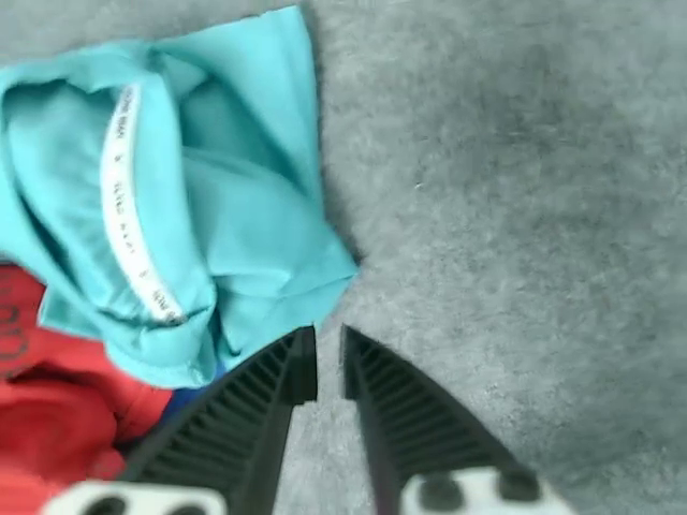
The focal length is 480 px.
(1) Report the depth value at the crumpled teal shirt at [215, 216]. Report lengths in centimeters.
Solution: 19.2 centimeters
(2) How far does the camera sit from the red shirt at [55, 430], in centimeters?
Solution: 20.6 centimeters
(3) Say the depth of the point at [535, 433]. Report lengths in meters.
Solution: 0.255 meters
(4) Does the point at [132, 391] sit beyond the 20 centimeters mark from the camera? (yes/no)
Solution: yes
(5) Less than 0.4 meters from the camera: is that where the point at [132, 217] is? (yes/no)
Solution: yes
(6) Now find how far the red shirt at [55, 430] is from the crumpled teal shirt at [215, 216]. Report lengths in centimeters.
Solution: 11.6 centimeters
